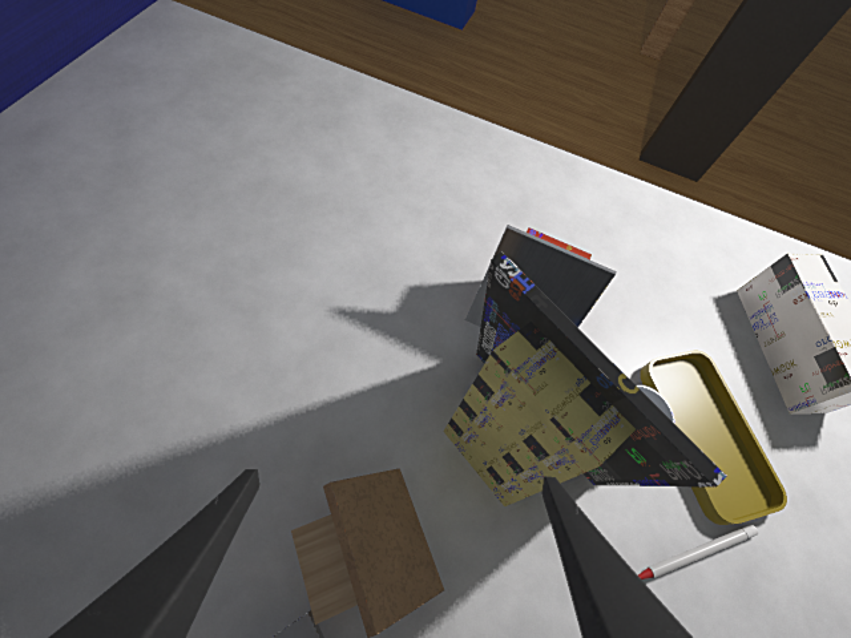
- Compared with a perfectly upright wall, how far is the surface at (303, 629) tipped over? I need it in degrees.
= 90
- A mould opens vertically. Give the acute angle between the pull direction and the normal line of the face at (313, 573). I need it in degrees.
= 0
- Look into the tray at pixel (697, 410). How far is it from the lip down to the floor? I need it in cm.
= 1.6
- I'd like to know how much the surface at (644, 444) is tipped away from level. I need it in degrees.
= 76
